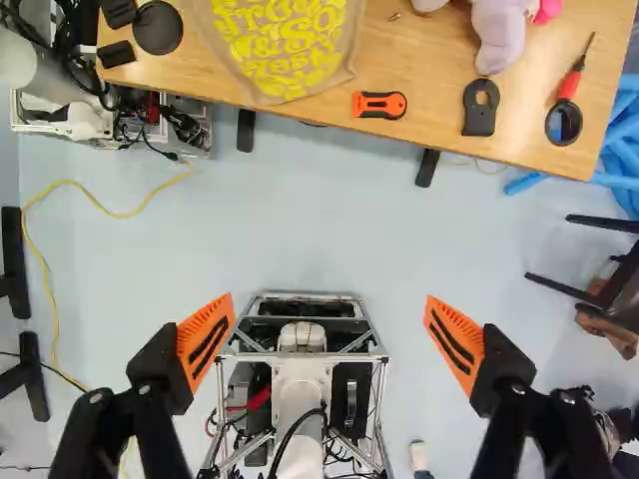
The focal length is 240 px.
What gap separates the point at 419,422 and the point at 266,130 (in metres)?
1.931

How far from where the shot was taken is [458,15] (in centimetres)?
44.4

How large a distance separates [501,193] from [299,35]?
4.361ft

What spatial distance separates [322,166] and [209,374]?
133.6 centimetres

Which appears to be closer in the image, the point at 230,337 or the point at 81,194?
the point at 230,337

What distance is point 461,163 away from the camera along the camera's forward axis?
3.911ft

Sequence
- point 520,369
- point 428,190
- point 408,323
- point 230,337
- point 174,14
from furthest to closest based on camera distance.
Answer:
point 408,323
point 428,190
point 230,337
point 174,14
point 520,369

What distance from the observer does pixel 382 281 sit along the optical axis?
1305mm

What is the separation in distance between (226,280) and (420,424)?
151.4 centimetres

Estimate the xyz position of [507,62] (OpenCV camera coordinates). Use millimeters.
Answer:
(330, -341, 422)

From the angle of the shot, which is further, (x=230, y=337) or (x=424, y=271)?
(x=424, y=271)

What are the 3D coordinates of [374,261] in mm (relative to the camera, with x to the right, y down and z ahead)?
(256, 71, 1278)

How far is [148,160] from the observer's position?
1118mm

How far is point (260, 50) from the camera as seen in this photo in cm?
32.0

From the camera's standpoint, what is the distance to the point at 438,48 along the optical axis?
1.494 feet

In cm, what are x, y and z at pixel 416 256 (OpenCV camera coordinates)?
(48.5, 4.4, 128.5)

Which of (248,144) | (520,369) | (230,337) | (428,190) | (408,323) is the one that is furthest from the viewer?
(408,323)

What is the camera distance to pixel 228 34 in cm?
29.0

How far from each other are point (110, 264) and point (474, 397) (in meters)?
1.632

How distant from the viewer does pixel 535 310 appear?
1.396m

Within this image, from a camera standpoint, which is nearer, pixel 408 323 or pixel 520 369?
pixel 520 369

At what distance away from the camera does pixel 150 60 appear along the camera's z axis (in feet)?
1.422

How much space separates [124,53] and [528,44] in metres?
0.781
